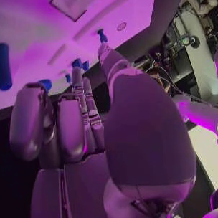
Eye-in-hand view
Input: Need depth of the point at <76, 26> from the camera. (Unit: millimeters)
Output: 119 mm
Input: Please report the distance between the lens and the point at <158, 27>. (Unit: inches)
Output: 10.8 in
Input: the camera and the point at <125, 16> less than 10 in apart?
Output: yep
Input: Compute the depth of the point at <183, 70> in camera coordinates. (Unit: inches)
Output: 43.4 in
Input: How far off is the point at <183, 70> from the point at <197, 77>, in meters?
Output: 1.539 m
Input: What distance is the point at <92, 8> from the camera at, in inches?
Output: 3.9 in
